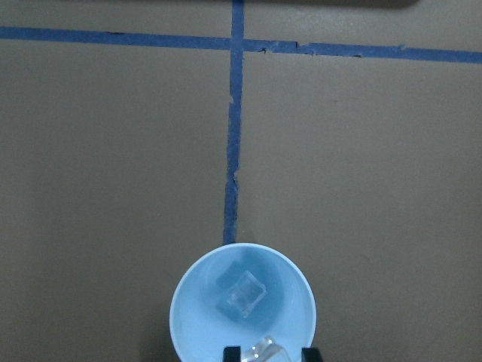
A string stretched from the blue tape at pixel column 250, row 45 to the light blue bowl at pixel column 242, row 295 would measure 19.2 cm.
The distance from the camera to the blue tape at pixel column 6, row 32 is 26.8 cm.
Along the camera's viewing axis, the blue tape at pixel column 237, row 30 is 27.7 cm out.
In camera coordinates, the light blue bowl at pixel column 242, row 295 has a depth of 25.3 cm.
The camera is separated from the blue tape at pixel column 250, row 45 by 27.6 cm.
